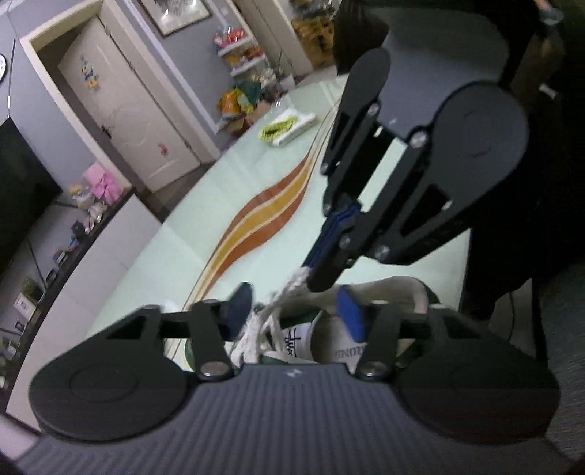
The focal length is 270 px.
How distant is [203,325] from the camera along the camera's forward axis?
0.261ft

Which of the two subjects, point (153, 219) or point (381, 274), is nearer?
point (381, 274)

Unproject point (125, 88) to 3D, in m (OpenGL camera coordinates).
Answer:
(-1.591, 1.344, -1.930)

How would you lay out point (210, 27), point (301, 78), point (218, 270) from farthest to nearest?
point (301, 78) > point (210, 27) > point (218, 270)

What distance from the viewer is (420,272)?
24.0 centimetres

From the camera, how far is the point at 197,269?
40.9cm

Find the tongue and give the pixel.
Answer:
[293,342]

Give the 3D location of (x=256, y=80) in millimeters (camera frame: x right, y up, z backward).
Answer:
(-384, 1531, -2443)

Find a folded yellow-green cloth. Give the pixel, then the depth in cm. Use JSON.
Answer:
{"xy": [287, 126], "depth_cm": 61.7}

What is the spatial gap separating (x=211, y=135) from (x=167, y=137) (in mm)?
460

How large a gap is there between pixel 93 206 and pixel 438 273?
1.856m

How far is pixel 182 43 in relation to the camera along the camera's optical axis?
1.889 meters

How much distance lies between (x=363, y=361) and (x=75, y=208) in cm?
199.2

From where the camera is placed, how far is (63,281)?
3.743ft

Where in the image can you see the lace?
(296, 281)

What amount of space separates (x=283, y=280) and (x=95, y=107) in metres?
2.920

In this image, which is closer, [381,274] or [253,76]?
[381,274]

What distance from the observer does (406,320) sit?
0.270 feet

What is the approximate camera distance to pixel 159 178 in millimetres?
2592

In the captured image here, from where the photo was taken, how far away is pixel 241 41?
7.162 ft
